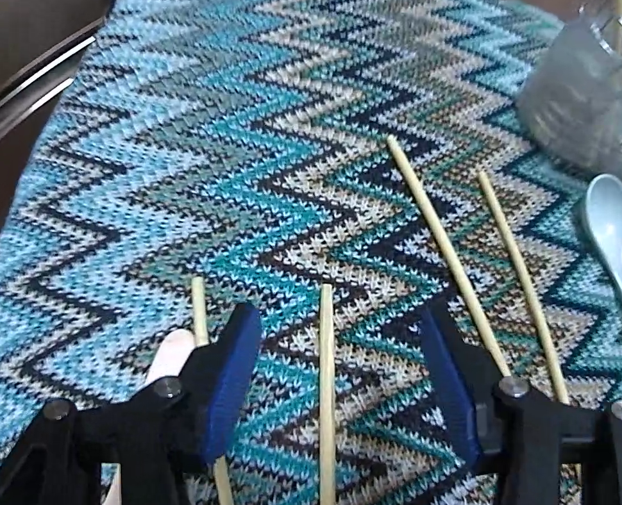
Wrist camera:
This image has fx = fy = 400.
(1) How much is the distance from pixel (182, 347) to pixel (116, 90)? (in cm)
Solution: 16.4 cm.
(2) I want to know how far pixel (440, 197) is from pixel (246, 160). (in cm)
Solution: 10.8 cm.
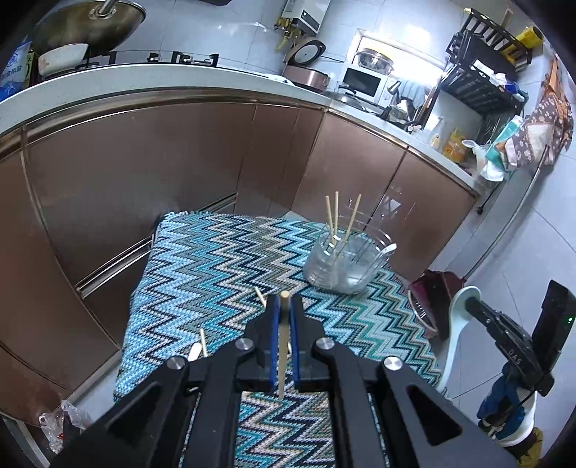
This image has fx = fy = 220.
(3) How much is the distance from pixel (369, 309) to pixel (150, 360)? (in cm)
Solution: 42.6 cm.
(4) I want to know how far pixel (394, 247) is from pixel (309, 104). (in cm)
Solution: 71.8 cm.
